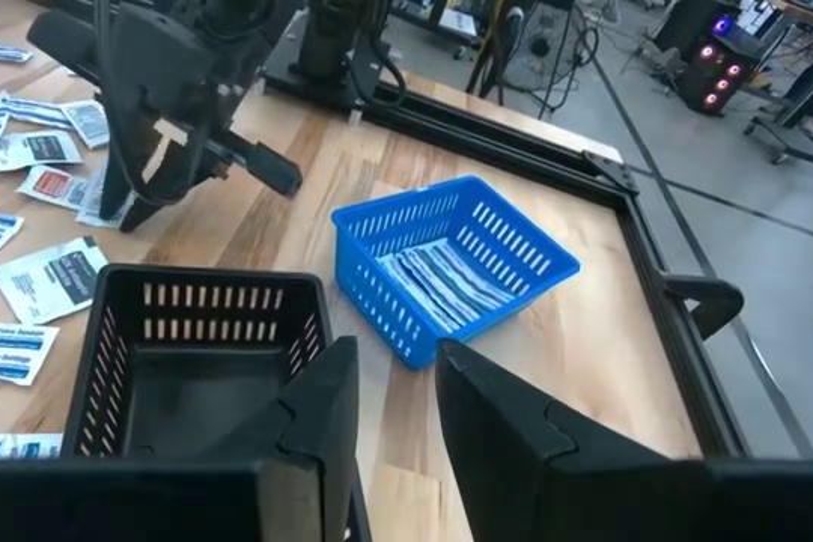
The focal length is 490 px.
### Need the left-right offset of the bright blue basket at pixel [456, 211] wrt the fingertips. Reply in plain English.
That's 7.7 centimetres right.

### Is the black basket at pixel [238, 318] less than 10 centimetres from where the fingers end? (Y/N)
N

### How far is the fingertip position from the small white packet at pixel [44, 280]? Reply in plain English.
Something like 26.3 centimetres.

### Along the line the hand is pointing, how far ahead of the fingertips does the bright blue basket at pixel [456, 211] lie? Reply in plain English.
Close to 30.8 centimetres.

